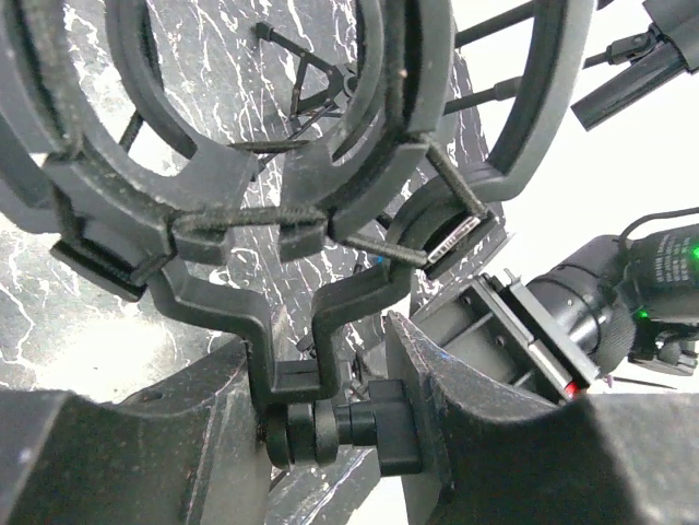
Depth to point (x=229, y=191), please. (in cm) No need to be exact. 8cm
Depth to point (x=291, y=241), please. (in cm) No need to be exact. 7cm
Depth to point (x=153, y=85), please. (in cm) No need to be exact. 10cm
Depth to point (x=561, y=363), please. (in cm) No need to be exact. 24cm
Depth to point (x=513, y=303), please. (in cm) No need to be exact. 25cm
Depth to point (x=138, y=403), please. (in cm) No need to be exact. 3cm
